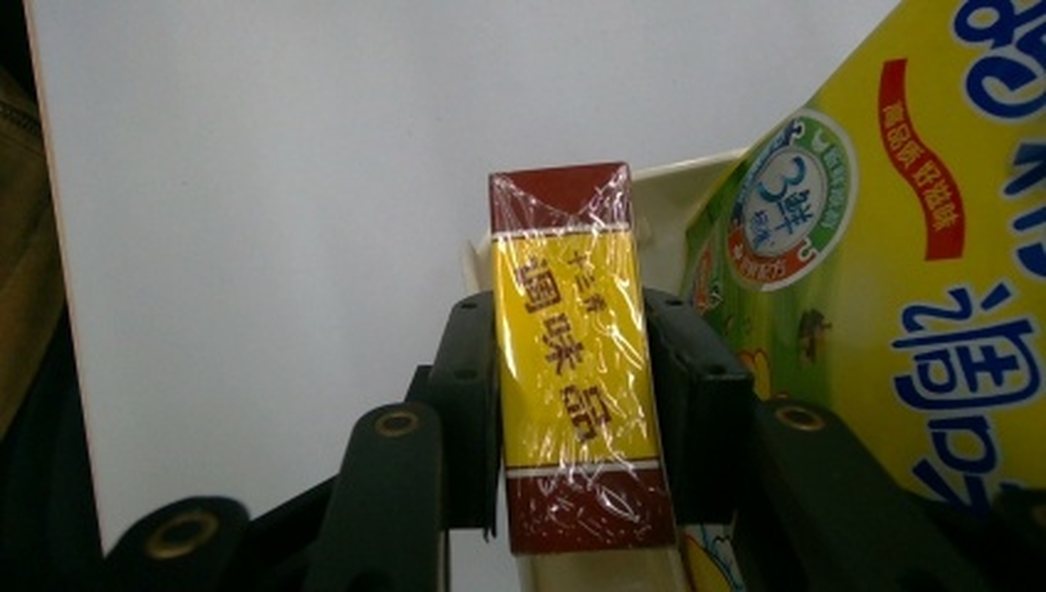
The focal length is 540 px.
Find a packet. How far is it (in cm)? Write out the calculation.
Location: (585, 489)
Edge pixels: (559, 168), (593, 548)
Size in pixels = √((593 − 559)² + (548 − 168)²) = 382 px
Actual size ≈ 6.3 cm
Depth = focal length × actual size / size in pixels = 540 × 6.3 / 382 = 8.9 cm
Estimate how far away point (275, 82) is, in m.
0.22
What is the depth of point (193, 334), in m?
0.21
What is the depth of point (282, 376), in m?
0.20
